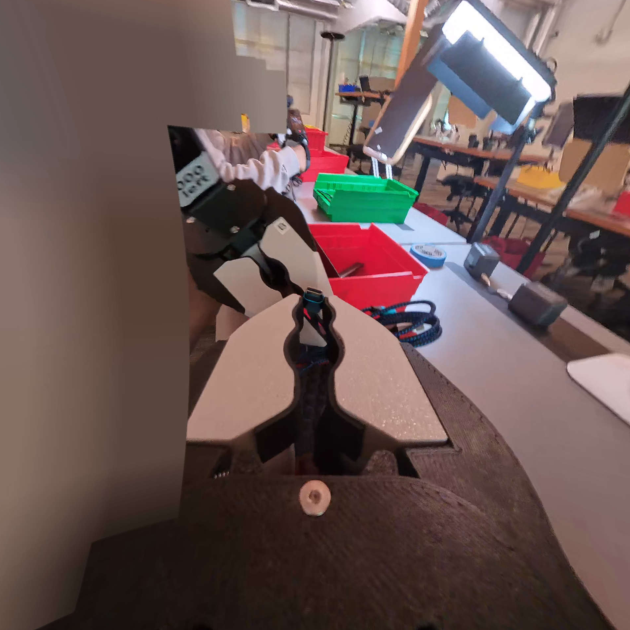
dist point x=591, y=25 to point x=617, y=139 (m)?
The vector from point x=591, y=25 to point x=617, y=139 has a length of 4.29 metres.

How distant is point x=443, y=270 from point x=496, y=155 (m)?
As the crow flies, point x=496, y=155 to point x=443, y=270 is 1.95 metres.

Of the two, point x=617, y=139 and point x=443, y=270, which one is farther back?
Of point x=617, y=139 and point x=443, y=270, the more remote from the camera is point x=617, y=139.

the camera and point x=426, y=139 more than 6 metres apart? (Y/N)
N.

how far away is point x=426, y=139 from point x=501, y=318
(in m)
The direct distance between point x=501, y=318 and point x=426, y=139 works out to 2.66 metres.

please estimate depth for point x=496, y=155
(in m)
In this image, the depth of point x=496, y=155 is roughly 1.96 metres.

